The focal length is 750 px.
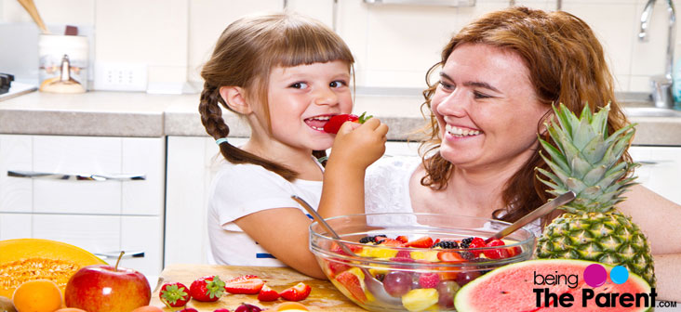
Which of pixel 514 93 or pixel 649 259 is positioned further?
pixel 514 93

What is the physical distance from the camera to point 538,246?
112cm

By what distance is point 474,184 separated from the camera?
1688 millimetres

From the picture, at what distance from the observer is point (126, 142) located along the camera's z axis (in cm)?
251

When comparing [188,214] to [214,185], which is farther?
[188,214]

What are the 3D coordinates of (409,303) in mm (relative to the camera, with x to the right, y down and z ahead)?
(92, 196, 994)

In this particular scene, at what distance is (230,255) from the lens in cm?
155

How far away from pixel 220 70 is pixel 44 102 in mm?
1253

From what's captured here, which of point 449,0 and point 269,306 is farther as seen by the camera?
point 449,0

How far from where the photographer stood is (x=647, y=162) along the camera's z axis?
2705 mm

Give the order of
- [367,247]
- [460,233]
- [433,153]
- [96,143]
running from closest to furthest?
[367,247]
[460,233]
[433,153]
[96,143]

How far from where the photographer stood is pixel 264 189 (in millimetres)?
1456

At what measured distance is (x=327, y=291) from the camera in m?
1.19

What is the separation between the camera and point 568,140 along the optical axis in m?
1.05

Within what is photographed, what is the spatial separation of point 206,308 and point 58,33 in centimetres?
245

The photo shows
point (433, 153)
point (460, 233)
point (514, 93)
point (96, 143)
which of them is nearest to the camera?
point (460, 233)

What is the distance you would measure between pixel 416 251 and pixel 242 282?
12.1 inches

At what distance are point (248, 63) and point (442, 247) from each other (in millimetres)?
762

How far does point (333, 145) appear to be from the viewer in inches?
60.4

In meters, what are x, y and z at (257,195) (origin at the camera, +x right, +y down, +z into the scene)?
(-0.16, 0.08, 1.44)

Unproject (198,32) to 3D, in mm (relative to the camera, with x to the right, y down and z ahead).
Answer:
(-618, -537, 3256)

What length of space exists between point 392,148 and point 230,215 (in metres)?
1.25

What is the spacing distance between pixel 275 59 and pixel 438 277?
0.77 m
